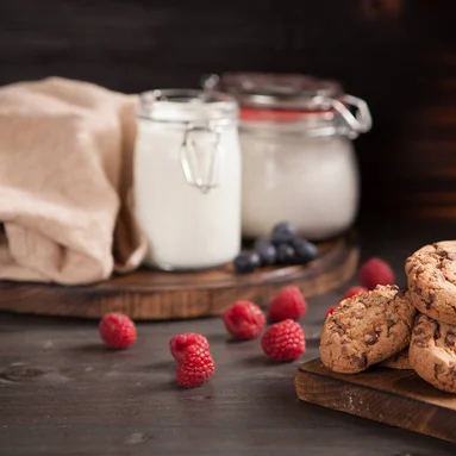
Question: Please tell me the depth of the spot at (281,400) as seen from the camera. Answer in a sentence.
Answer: By my estimate, the spot at (281,400) is 3.3 feet from the camera.

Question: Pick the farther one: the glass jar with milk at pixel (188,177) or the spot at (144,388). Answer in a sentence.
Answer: Seen from the camera, of the glass jar with milk at pixel (188,177) and the spot at (144,388) the further one is the glass jar with milk at pixel (188,177).

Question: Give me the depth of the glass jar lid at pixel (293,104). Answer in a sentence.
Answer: Along the camera's viewing axis, the glass jar lid at pixel (293,104) is 4.1 feet out.

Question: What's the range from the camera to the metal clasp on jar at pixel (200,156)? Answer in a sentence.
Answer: The metal clasp on jar at pixel (200,156) appears at a camera distance of 3.8 feet.

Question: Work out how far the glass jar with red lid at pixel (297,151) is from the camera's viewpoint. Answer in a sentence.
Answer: The camera depth at the glass jar with red lid at pixel (297,151) is 4.1 feet.

